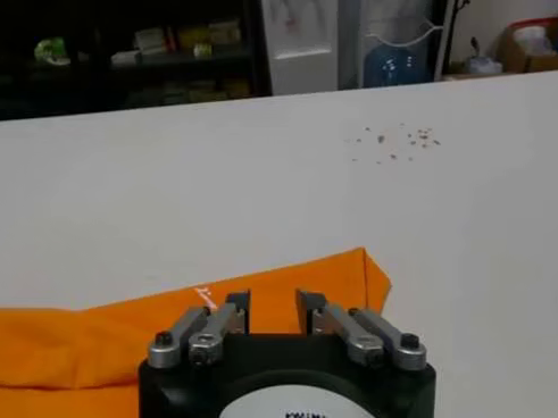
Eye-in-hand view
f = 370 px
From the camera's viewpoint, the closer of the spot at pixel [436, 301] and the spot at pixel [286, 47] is the spot at pixel [436, 301].
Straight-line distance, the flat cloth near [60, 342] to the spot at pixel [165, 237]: 14.7 centimeters.
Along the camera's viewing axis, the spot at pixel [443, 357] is 29.6 centimeters out.
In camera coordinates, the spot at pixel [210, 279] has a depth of 37.1 centimeters.
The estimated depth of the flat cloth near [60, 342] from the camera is 32.6 centimeters.
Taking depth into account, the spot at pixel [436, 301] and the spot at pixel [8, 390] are 37.3 centimeters apart.
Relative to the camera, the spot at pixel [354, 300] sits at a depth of 33.6 centimeters.
